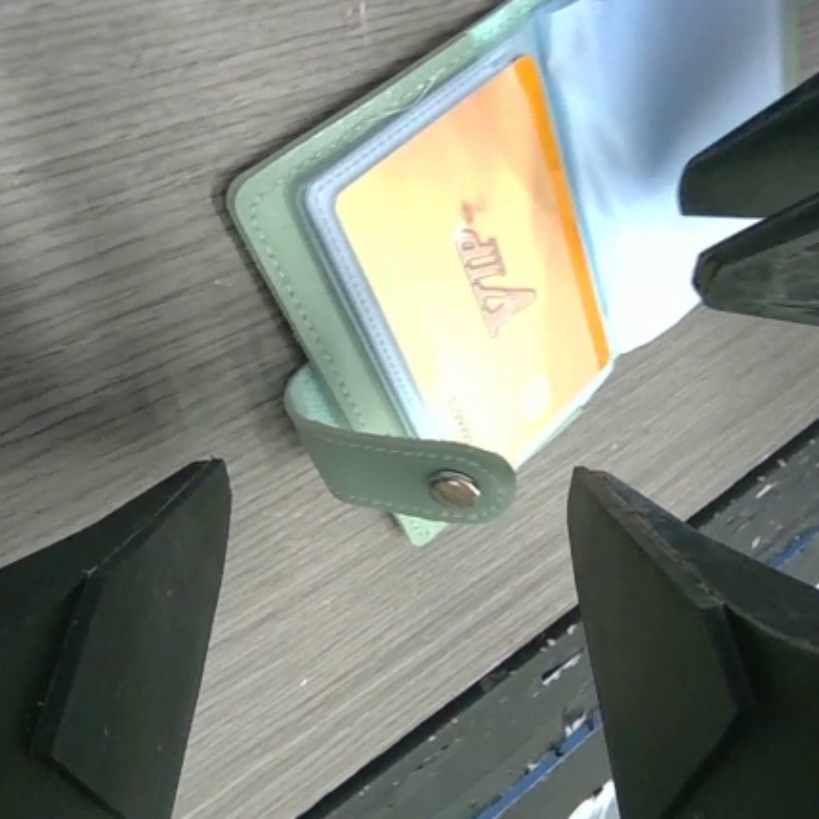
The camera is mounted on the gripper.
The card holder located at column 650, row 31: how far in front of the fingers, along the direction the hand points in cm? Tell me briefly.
Estimated 10 cm.
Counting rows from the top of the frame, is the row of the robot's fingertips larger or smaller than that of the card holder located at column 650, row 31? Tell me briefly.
The row number is larger for the robot's fingertips.
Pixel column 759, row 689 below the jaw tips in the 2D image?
Yes.
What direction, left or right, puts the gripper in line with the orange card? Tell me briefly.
Right, judging by the image.
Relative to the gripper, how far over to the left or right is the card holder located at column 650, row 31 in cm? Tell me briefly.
Looks like 6 cm right.
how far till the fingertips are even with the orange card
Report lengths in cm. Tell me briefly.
Still 5 cm.
